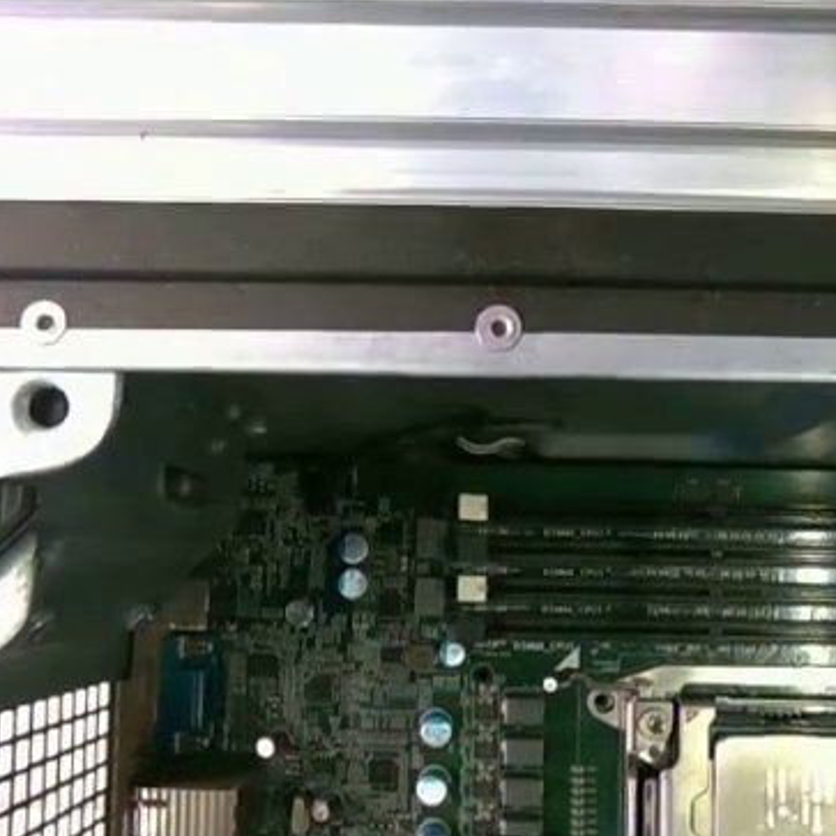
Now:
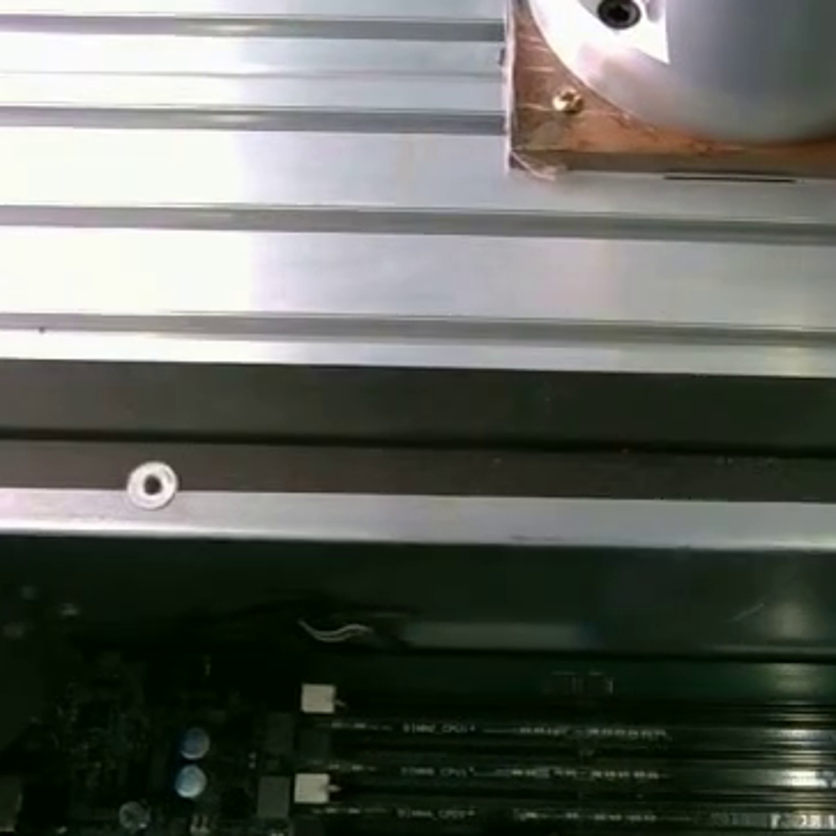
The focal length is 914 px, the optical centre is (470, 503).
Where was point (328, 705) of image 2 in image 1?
[482, 514]
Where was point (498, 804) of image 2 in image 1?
[633, 601]
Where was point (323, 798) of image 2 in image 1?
[481, 597]
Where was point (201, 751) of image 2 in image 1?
[360, 556]
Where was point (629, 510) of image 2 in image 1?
out of view
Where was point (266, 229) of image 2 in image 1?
[371, 22]
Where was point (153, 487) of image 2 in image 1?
[499, 330]
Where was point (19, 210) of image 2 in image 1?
[108, 3]
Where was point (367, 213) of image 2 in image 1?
[477, 2]
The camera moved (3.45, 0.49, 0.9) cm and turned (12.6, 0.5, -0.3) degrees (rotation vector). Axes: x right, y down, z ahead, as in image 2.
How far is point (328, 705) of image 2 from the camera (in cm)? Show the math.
Match in image 1: (482, 514)
Lens distortion: small
With the camera's turn undone = (482, 514) rotated by (-12.6, -0.5, 0.3) degrees = (474, 719)
Shift in x = 474 - 328 = 146 px
Pixels from centre = 474 - 470 = 4 px
Depth = (focal length · move right - pixels from centre · move ahead) / shift = (914 · 3.45 - 4 · 0.9) / 146 = (3153.3 - 3.6) / 146 = 3149.7 / 146 = 21.6 cm
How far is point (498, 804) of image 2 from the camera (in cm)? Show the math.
Match in image 1: (633, 601)
Lens distortion: small
With the camera's turn undone = (633, 601) rotated by (-12.6, -0.5, 0.3) degrees = (632, 813)
Shift in x = 632 - 498 = 134 px
Pixels from centre = 632 - 470 = 162 px
Depth = (focal length · move right - pixels from centre · move ahead) / shift = (914 · 3.45 - 162 · 0.9) / 134 = (3153.3 - 145.8) / 134 = 3007.5 / 134 = 22.4 cm
